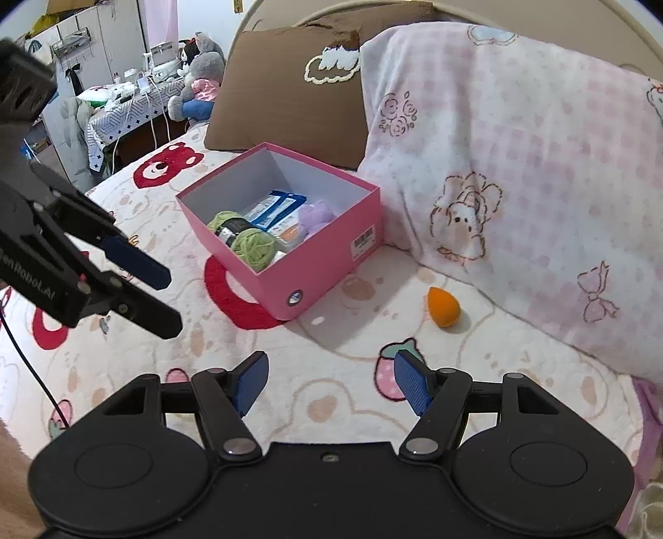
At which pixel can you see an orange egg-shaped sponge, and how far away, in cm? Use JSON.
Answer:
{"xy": [444, 306], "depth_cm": 35.9}

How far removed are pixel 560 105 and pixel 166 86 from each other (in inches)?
59.75

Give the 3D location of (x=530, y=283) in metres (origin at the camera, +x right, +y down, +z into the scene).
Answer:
(0.254, -0.003, 0.332)

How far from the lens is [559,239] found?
293 millimetres

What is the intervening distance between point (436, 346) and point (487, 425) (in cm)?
11.9

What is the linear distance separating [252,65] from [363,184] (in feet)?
1.804

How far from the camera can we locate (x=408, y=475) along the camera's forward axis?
48 mm

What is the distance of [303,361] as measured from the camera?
1.221 ft

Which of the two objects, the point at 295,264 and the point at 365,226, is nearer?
the point at 295,264

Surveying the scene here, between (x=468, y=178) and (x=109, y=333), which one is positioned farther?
(x=109, y=333)

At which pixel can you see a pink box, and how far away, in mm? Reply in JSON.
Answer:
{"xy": [332, 265], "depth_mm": 411}

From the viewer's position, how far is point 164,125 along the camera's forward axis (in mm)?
1171

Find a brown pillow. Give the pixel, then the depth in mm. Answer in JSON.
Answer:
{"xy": [290, 91], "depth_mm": 574}

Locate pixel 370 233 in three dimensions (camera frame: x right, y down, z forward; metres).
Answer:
(0.058, -0.075, 0.436)

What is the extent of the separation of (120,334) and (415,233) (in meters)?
0.486

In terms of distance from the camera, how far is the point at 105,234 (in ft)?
0.538

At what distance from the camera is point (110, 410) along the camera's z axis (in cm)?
6.1

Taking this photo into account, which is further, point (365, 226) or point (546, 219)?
point (365, 226)

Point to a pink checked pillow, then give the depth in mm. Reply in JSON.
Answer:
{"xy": [518, 166], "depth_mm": 311}

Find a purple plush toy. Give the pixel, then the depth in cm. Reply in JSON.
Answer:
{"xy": [316, 217], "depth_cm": 45.1}

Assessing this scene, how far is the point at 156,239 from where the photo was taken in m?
0.564

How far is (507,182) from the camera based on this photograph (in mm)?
329
